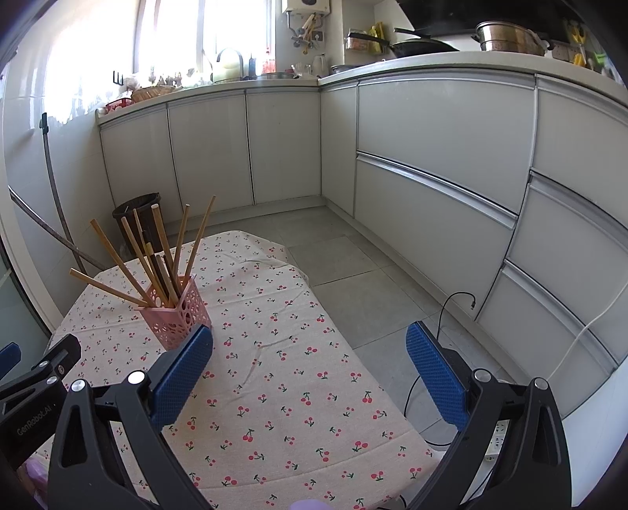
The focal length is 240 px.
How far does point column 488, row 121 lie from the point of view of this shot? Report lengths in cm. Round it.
Maybe 37 centimeters.
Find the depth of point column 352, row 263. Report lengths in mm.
Point column 352, row 263 sits about 976 millimeters away.
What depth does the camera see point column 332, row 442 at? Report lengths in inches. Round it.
8 inches or so.
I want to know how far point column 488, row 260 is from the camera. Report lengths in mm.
486 millimeters or so.
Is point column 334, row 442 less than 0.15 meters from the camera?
No
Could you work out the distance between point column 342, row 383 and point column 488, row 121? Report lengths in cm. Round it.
Looks like 61 centimeters.
